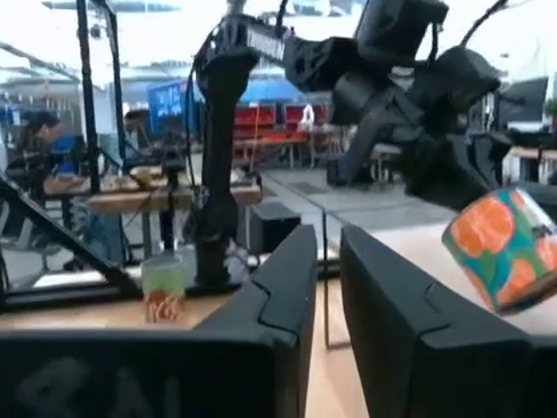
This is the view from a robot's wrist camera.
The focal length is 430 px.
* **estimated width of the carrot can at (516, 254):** 60 millimetres
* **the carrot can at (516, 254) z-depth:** 247 millimetres
